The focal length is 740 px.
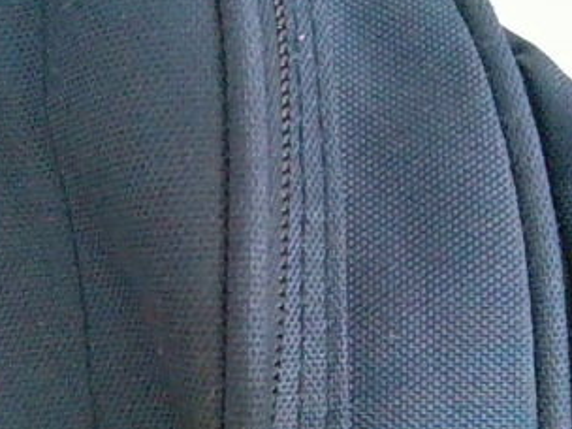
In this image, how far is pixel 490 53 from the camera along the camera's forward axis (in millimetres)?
108

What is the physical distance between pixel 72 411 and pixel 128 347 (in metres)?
0.01

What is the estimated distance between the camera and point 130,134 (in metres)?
0.09

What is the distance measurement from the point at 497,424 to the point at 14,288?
0.07m

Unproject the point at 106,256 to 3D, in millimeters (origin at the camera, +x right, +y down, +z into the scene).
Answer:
(-24, 6, 97)

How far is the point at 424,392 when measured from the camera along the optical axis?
0.304ft

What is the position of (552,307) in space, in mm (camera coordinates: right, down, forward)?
(36, 13, 102)

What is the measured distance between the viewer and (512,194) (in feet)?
0.34

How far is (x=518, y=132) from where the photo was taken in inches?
4.18

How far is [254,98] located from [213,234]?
16 millimetres

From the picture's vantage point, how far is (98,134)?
0.10 metres

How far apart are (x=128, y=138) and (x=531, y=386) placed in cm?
6.1

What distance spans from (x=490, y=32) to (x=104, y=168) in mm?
57

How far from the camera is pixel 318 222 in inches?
3.38

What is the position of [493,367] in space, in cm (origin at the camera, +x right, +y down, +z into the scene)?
(2.7, 2.0, 9.6)

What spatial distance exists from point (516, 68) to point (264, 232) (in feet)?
0.17

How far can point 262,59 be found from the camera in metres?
0.09

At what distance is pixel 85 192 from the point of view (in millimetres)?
98
